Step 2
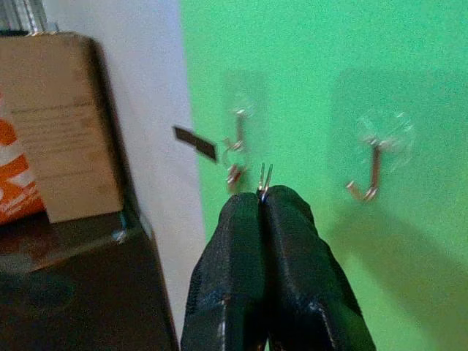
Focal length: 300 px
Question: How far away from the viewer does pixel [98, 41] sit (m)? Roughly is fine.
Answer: 0.60 m

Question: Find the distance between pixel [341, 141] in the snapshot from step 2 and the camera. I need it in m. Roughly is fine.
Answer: 0.13 m

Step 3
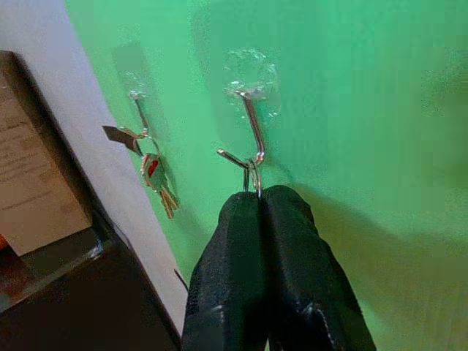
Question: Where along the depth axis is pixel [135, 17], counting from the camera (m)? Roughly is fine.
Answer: 0.13 m

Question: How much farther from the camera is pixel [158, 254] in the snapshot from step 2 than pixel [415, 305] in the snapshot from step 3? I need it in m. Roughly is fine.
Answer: 0.56 m

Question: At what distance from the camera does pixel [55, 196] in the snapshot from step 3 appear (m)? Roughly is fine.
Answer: 0.61 m

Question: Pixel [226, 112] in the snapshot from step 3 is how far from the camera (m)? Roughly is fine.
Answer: 0.11 m

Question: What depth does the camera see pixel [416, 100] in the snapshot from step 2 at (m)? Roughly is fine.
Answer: 0.09 m

